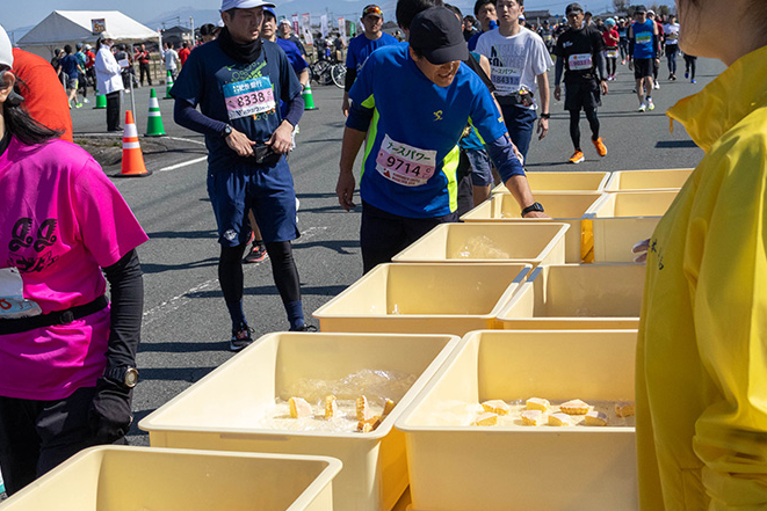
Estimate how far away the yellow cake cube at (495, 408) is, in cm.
192.8
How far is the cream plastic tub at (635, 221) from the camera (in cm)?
318.8
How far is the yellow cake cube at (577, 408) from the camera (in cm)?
186.6
